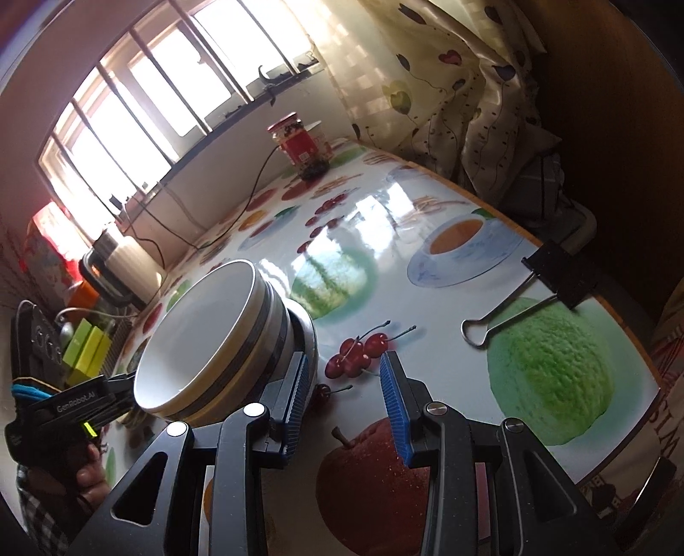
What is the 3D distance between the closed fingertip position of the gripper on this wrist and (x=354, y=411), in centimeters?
4.1

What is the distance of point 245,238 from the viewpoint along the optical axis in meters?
0.447

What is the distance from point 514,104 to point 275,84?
574 millimetres

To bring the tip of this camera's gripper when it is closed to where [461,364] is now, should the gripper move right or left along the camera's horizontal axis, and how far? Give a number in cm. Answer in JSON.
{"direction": "right", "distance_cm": 6.6}

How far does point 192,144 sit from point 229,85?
21.1 centimetres

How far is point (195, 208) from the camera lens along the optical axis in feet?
2.157

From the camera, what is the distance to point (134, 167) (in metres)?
0.539

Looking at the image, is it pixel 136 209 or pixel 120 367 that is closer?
pixel 120 367

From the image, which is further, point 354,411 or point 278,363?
point 354,411

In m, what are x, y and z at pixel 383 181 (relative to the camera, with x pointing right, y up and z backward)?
(0.054, 0.140, -0.316)

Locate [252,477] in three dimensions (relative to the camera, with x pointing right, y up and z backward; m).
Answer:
(-0.022, -0.046, -0.051)

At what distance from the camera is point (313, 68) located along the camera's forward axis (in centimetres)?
50.2

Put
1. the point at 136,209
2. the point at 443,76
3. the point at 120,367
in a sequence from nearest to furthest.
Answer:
the point at 443,76 < the point at 120,367 < the point at 136,209

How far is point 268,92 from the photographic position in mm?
517

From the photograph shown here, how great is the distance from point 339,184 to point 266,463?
0.392 meters

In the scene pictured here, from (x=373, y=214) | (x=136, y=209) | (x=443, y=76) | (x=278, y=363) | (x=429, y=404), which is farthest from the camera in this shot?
(x=136, y=209)

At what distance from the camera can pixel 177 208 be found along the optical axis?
25.30 inches

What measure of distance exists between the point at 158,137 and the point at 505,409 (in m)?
0.938

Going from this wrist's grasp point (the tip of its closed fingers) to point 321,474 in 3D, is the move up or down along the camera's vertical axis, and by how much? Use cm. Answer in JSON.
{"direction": "down", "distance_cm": 7.1}

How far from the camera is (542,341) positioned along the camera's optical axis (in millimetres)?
112

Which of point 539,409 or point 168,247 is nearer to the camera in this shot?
point 539,409

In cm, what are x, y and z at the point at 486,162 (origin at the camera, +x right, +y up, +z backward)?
(27.7, 24.6, -40.5)

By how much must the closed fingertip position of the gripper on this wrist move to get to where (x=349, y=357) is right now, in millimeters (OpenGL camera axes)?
(4, -9, -47)

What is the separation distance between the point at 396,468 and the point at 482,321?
9.7 cm

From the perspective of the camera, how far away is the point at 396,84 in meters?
0.381

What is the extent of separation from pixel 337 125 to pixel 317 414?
689 millimetres

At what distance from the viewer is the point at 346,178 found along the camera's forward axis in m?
0.391
